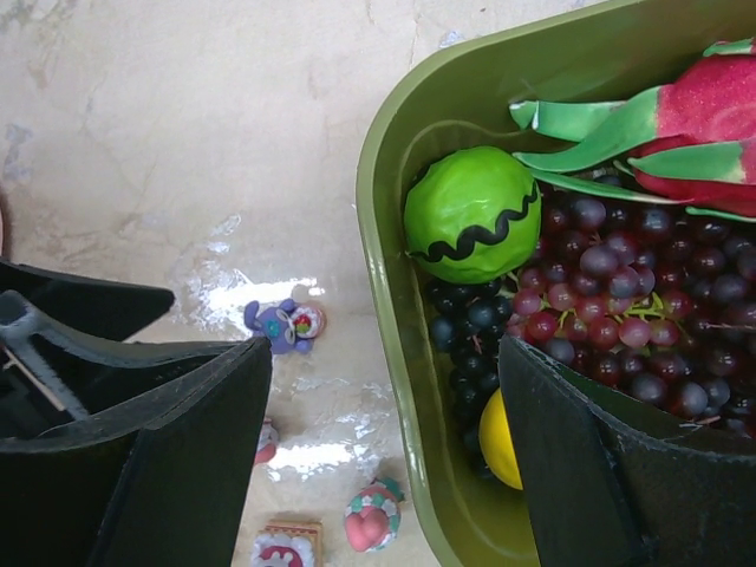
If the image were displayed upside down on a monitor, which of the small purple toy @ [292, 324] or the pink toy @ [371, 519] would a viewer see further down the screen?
the small purple toy
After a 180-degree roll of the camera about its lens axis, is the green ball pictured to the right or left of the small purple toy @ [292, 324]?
left
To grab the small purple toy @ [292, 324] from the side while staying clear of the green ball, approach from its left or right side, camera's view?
left
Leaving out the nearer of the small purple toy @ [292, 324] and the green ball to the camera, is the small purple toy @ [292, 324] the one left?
yes
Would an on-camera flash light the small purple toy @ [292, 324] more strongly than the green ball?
no
